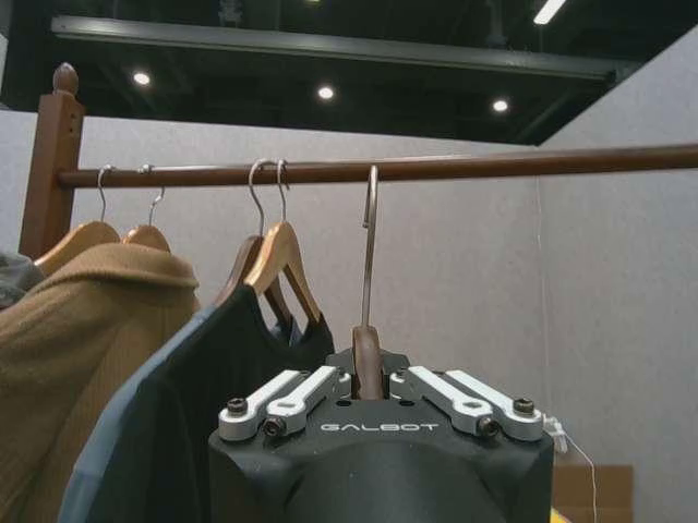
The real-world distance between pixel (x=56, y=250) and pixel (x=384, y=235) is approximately 66.6 in.
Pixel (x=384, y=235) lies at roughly 81.8 in from the camera.
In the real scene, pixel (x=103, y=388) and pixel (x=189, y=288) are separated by 6.1 in, point to point.
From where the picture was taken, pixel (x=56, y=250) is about 18.6 in away.
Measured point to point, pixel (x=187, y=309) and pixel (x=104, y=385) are 5.9 in apart.
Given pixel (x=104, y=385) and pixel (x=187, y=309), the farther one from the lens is pixel (x=187, y=309).
